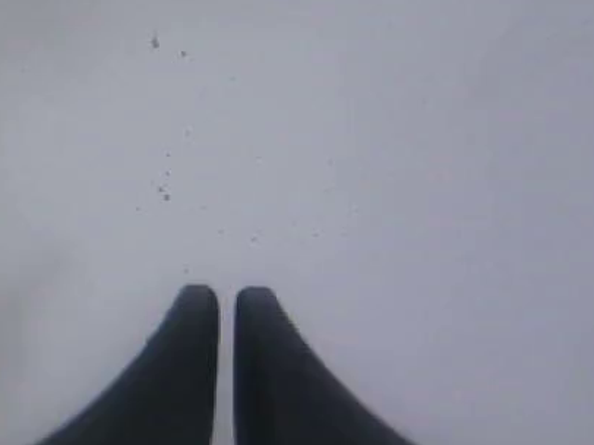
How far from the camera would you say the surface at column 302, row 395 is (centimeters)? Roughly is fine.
9 cm
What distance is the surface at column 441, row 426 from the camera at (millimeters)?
639 mm
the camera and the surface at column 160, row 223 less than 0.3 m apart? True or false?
false
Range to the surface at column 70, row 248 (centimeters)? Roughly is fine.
61 cm
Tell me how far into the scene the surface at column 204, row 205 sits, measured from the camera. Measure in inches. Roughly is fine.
24 in
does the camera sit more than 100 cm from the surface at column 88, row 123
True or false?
false
